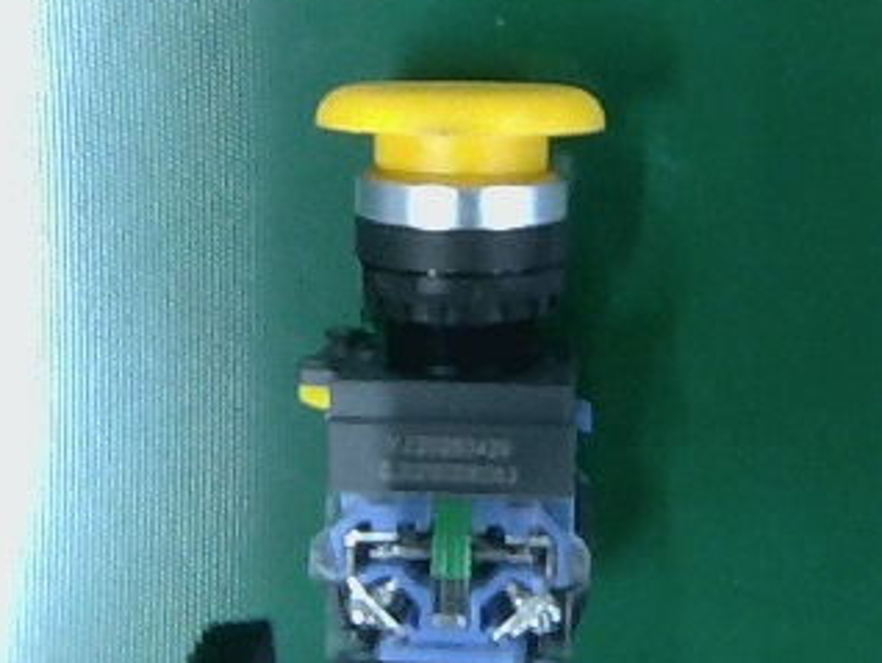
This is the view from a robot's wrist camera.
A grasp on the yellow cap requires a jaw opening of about 1.5 cm.
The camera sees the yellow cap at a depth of 17.8 cm.
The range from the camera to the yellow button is 17.6 cm.
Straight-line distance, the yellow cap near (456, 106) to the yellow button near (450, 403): 4.1 cm.
